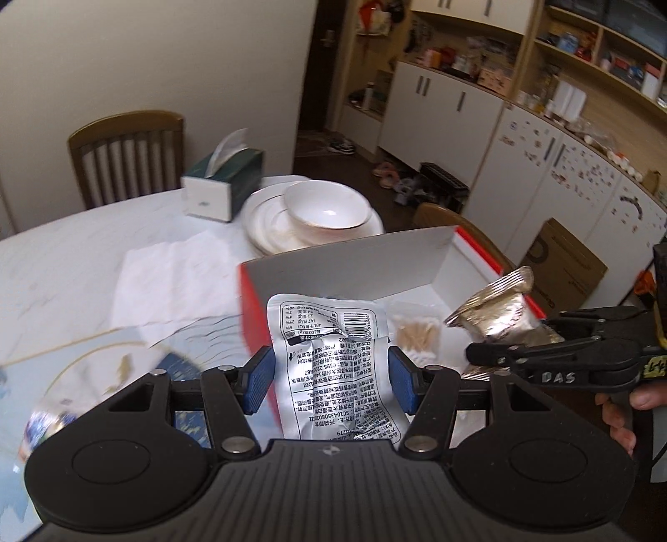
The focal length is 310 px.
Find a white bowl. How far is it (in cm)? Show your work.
Pixel: (327, 211)
Opposite edges: (287, 211), (371, 211)
Size in pixels = 371 - 287 = 84 px
Physical size: about 10.8 cm
Distance from the camera = focal length * physical size / size in pixels = 310 * 10.8 / 84 = 39.9 cm
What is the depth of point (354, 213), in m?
0.41
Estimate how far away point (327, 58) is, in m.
2.45
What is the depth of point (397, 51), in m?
2.05
